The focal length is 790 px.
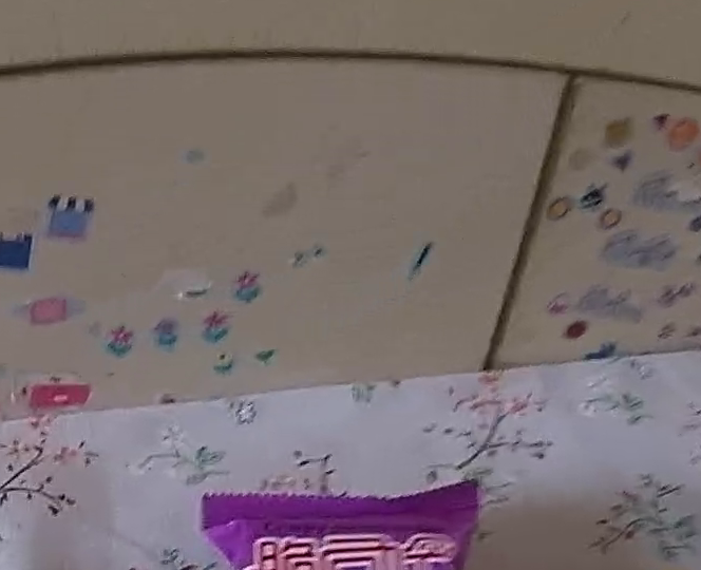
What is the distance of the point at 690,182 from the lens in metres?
0.325

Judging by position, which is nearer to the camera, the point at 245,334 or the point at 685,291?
the point at 245,334

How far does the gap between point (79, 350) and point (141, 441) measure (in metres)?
0.045

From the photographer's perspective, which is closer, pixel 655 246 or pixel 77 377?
pixel 77 377

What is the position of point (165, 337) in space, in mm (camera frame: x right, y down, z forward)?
(-72, 19, 300)

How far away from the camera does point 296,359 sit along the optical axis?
0.325m

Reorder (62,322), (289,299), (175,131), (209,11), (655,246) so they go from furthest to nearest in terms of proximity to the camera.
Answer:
(655,246) → (289,299) → (62,322) → (175,131) → (209,11)

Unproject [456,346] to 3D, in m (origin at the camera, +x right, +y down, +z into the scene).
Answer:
(0.047, 0.027, 0.346)

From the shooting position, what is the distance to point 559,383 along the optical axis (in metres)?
0.360

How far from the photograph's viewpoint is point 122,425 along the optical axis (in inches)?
12.12

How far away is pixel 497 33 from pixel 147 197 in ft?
0.433

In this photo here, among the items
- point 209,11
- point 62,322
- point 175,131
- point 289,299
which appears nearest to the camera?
point 209,11

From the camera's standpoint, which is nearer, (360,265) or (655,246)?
(360,265)

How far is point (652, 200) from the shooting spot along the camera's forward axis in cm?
32.5

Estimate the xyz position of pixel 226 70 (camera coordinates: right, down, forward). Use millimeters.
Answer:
(-39, -70, 244)

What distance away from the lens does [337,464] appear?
1.004ft

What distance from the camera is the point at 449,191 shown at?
29.5 centimetres

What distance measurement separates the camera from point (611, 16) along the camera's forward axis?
0.876ft

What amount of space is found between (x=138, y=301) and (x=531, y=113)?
16.1cm

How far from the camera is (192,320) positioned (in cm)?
29.9

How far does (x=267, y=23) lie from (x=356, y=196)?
0.246 ft

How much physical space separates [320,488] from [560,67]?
0.184 m

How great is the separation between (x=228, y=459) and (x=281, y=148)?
124 mm
